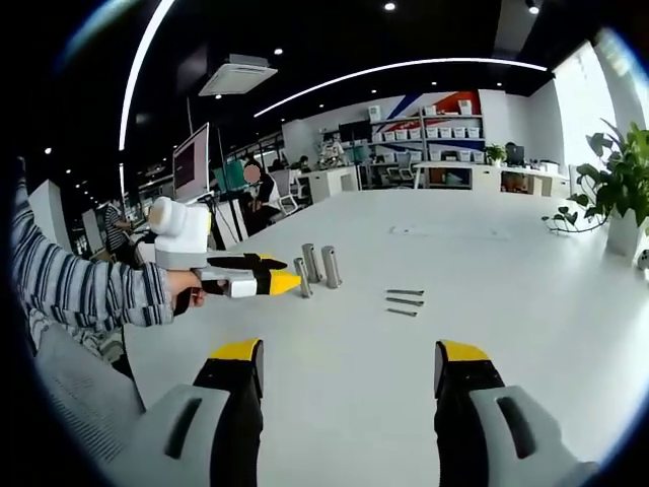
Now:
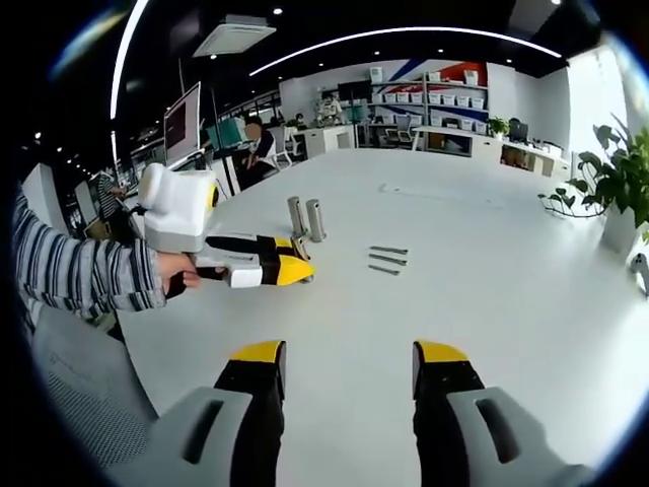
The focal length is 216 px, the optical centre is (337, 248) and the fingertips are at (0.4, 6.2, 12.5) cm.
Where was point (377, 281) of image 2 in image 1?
[395, 322]
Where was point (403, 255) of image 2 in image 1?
[419, 296]
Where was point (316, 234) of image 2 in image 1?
[332, 281]
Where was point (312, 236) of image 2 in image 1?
[328, 283]
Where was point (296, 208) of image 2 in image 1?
[311, 255]
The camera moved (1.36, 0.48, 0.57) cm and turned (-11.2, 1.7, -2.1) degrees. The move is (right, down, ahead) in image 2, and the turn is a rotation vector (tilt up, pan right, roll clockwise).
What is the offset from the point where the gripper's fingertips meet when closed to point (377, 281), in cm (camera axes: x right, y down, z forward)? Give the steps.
Same point in image 1: (395, 322)
Lens distortion: small
Corrected for the turn = (395, 322) rotated by (11.2, -1.7, 2.1) degrees = (384, 279)
Disparity in x = 384 - 377 = 7 px, too small to triangulate
Depth by eye ~ 24.9 cm
Right of the camera = (x - centre x) * depth / focal length = (377 - 337) * 24.9 / 216 = 4.6 cm
Down from the camera = (y - centre y) * depth / focal length = (281 - 248) * 24.9 / 216 = 3.8 cm
Offset = (right, down, depth) - fingertips = (4.6, 3.8, 24.9) - (0.4, 6.2, 12.5) = (4.2, -2.4, 12.4) cm
Between the fingers? no
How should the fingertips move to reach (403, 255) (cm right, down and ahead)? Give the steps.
Same point in image 1: (419, 296)
Lens distortion: small
Corrected for the turn = (419, 296) rotated by (11.2, -1.7, 2.1) degrees = (409, 255)
Disparity in x = 409 - 403 = 6 px, too small to triangulate
Depth by eye ~ 28.3 cm
Right of the camera ~ 8.9 cm
Down from the camera ~ 0.9 cm
Offset = (right, down, depth) - fingertips = (8.9, 0.9, 28.3) - (0.4, 6.2, 12.5) = (8.5, -5.3, 15.8) cm
Between the fingers? no
